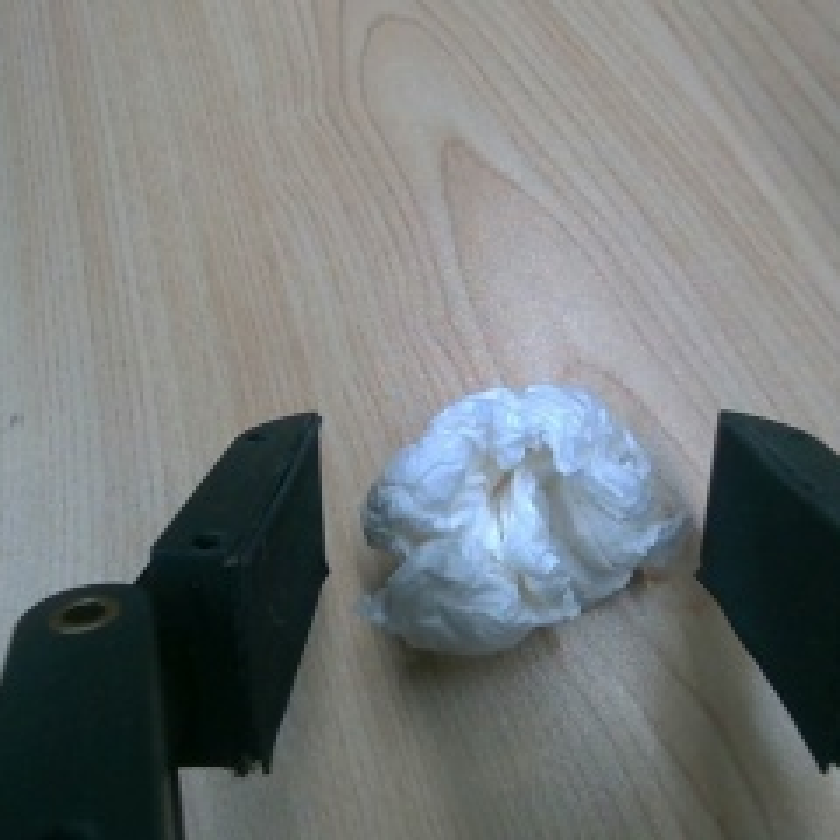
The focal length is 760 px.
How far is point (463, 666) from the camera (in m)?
0.111
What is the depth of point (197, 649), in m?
0.068
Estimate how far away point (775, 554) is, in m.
0.079
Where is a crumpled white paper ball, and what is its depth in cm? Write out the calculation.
Position in the image: (516, 516)
Endpoints: (440, 413), (555, 622)
Span in the image = √((555 - 440)² + (622 - 413)²) = 239 px
Actual span ≈ 3.3 cm
Depth = focal length × actual span / span in the image = 760 × 3.3 / 239 = 10.5 cm
